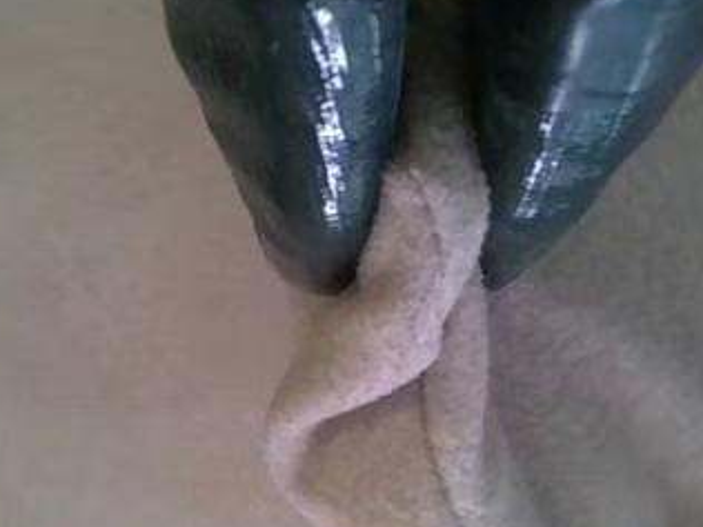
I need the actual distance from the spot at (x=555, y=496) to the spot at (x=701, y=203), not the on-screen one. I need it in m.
0.037 meters
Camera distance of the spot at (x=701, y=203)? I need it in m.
0.103 meters
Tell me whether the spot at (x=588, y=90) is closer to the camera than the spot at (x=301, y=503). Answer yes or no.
yes
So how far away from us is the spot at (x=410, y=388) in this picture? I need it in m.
0.083 meters
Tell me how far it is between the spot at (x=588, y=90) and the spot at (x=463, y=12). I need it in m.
0.012 meters
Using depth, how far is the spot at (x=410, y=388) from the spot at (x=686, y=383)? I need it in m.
0.038 meters
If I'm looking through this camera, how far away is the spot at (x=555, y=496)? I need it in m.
0.101 meters
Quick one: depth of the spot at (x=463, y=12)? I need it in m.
0.068 meters
